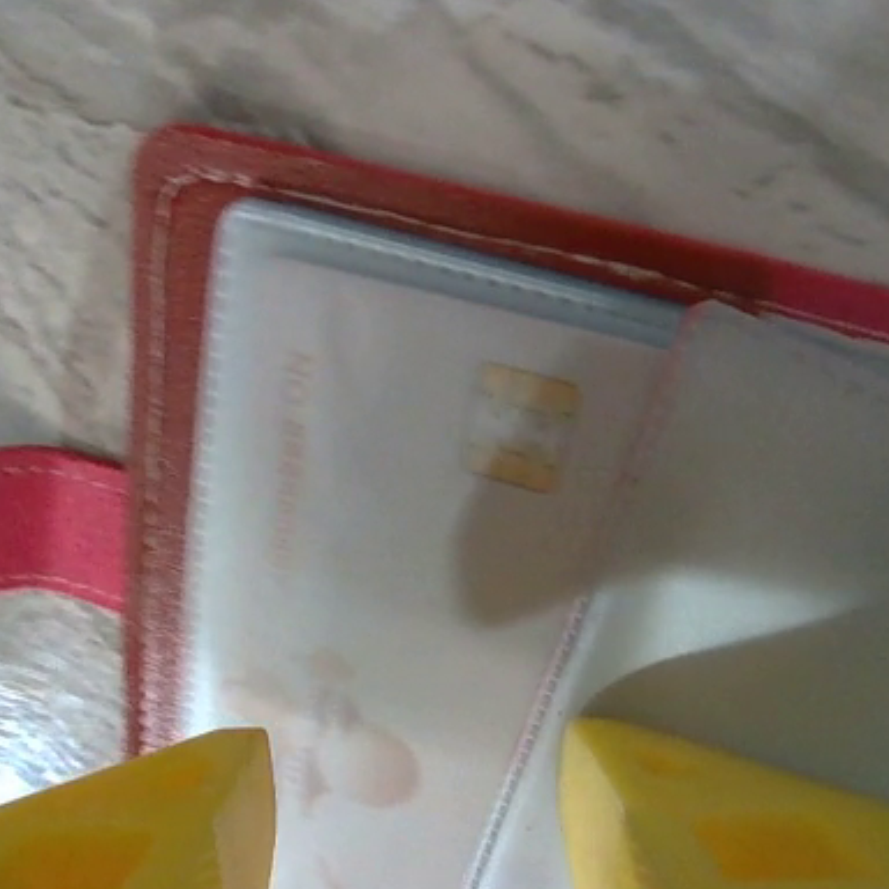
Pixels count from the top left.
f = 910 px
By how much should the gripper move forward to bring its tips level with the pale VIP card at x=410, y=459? Approx. 0.8 centimetres.
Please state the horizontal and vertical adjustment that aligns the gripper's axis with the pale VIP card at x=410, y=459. Left: 0.1 centimetres, then up: 3.2 centimetres.
